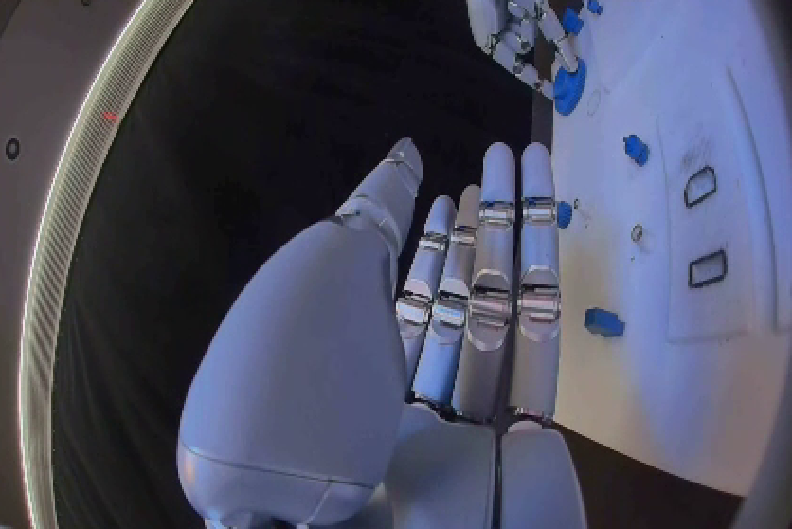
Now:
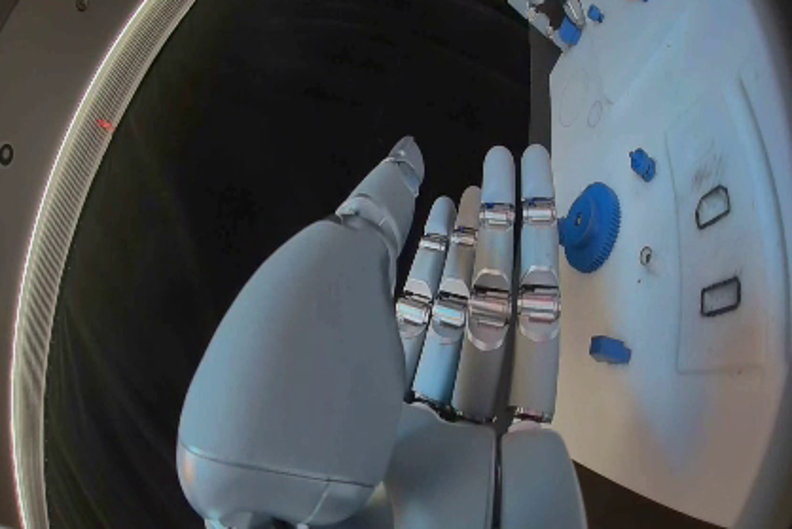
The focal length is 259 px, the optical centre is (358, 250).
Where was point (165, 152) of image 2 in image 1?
[172, 143]
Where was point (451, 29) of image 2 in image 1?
[455, 20]
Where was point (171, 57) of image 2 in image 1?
[176, 50]
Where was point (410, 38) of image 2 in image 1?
[414, 30]
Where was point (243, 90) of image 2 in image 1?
[249, 81]
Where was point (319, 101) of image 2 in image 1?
[324, 91]
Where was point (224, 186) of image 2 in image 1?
[231, 176]
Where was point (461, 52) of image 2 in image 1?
[465, 43]
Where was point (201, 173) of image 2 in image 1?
[208, 163]
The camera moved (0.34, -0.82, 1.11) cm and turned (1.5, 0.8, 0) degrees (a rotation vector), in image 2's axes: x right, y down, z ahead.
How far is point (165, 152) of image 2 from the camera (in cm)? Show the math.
Match in image 1: (172, 143)
Lens distortion: too large to triangulate
Depth ≈ 69.9 cm
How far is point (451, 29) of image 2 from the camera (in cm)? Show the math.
Match in image 1: (455, 20)
Lens distortion: too large to triangulate
Depth ≈ 70.7 cm
